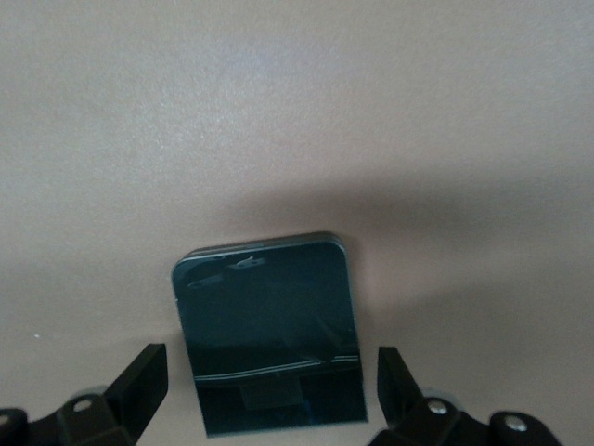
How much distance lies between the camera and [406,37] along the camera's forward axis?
142 mm

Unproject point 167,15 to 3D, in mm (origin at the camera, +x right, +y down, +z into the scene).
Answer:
(-54, -86, 146)

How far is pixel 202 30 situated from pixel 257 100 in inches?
1.42

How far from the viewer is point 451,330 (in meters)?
0.160

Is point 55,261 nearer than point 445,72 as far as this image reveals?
No

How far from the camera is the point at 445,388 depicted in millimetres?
164

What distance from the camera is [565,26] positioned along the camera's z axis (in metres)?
0.139

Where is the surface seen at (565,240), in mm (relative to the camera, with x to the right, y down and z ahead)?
(113, 7, 151)

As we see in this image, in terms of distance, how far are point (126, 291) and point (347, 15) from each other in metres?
0.153

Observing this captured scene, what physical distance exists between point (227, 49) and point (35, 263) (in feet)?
0.431

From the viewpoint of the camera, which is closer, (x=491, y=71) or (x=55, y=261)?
(x=491, y=71)

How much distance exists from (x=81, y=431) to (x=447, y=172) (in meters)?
0.153

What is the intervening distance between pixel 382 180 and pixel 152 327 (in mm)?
125

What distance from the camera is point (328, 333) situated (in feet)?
0.496

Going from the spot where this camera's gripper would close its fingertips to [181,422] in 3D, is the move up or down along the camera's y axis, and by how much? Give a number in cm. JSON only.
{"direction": "down", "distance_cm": 3.7}

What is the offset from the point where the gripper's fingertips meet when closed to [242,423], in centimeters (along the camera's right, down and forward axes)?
(-1.4, 2.8, -0.7)

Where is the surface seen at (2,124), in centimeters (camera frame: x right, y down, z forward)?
(-13.1, -4.4, 15.7)

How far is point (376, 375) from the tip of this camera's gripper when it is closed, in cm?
4.7

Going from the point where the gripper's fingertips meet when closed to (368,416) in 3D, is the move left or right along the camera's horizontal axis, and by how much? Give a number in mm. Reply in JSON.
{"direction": "right", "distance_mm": 41}

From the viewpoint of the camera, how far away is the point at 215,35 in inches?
5.76

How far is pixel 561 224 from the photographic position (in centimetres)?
15.0

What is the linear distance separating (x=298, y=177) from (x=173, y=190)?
55 mm

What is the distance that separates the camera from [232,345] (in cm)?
15.3

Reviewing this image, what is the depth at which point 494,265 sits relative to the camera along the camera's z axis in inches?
6.07
